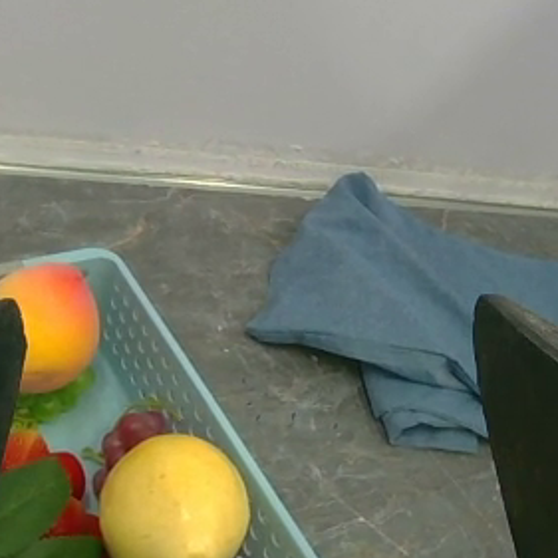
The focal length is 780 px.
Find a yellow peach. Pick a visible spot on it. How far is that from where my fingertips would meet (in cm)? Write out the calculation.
Where the fingertips would meet: pixel (244, 313), depth ≈ 14.9 cm
Yellow peach: pixel (60, 320), depth ≈ 45.2 cm
Ahead = object depth - fingertip depth = 45.2 - 14.9 = 30.3 cm
Right of the fingertips ≈ -11.2 cm
Down from the fingertips ≈ 4.3 cm
Distance = √(ahead² + right² + down²) = √(30.3² + (-11.2)² + 4.3²) = 32.6 cm
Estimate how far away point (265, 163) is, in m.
0.821
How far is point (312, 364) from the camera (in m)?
0.617
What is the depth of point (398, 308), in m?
0.614
